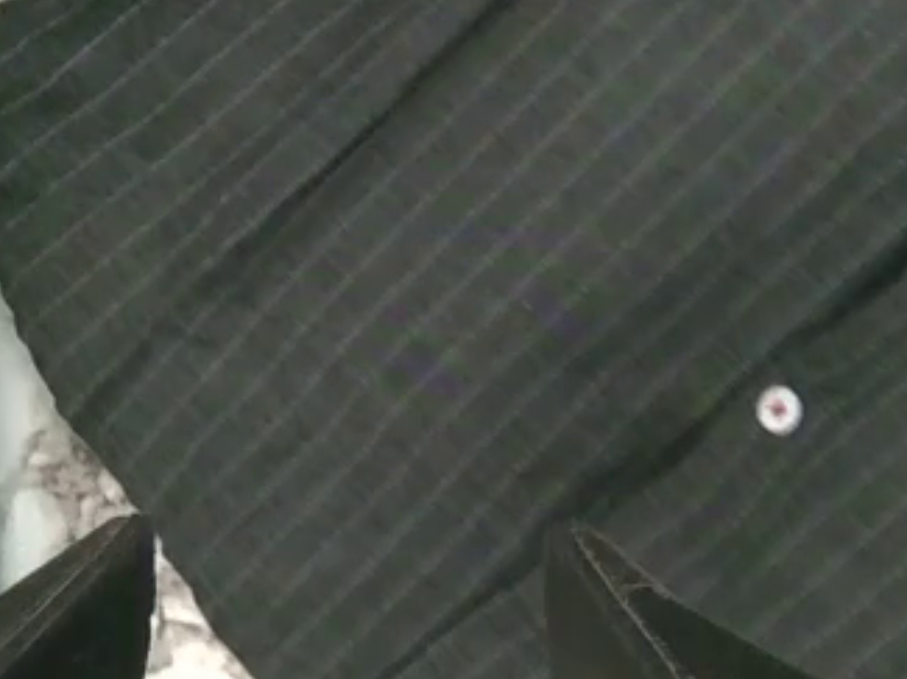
- Before grasping, the arm should get the white button located at 780,406 into the image centre. Should the camera yaw right or left?
- right
- Which side border of the image, left or right, has less space between it and the cloth located at 729,155?
- right
- Would swinging the camera left bring the white button located at 780,406 closer to the middle of the image?
- no
